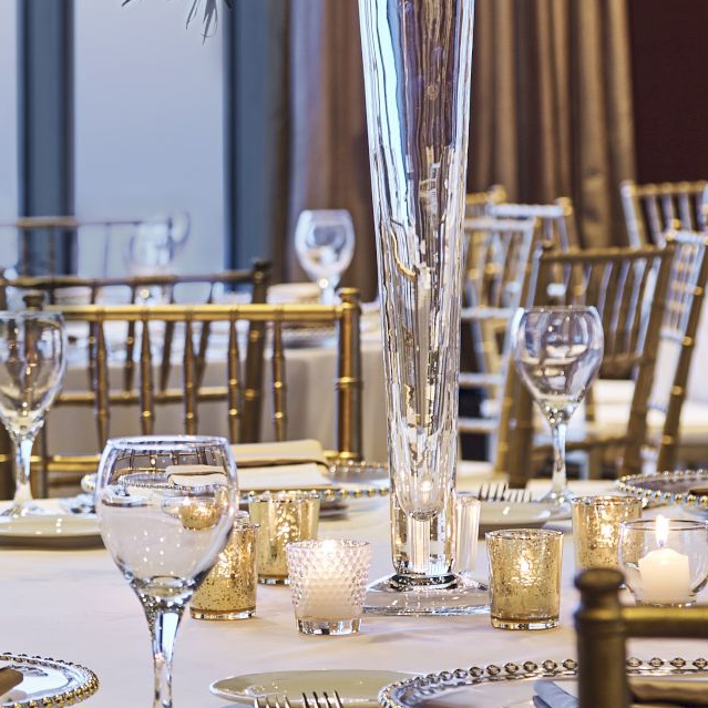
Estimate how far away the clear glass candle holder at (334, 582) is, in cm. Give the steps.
Edge pixels: (329, 539), (329, 635)
Actual size ≈ 6.4 cm
Apparent size = 635 - 539 = 96 px
Focal length ≈ 4560 px
Distance = focal length * actual size / apparent size = 4560 * 6.4 / 96 = 304.0 cm
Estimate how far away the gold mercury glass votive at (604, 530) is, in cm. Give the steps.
Edge pixels: (607, 492), (607, 567)
Actual size ≈ 5.1 cm
Apparent size = 567 - 492 = 75 px
Distance = focal length * actual size / apparent size = 4560 * 5.1 / 75 = 310.1 cm
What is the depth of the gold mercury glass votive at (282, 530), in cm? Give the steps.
Edge pixels: (282, 491), (282, 584)
Actual size ≈ 6.6 cm
Apparent size = 584 - 491 = 93 px
Distance = focal length * actual size / apparent size = 4560 * 6.6 / 93 = 323.6 cm
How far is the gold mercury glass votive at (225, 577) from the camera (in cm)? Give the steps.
Edge pixels: (242, 514), (232, 620)
Actual size ≈ 7.2 cm
Apparent size = sqrt((242 - 232)^2 + (620 - 514)^2) = 106 px
Distance = focal length * actual size / apparent size = 4560 * 7.2 / 106 = 309.7 cm
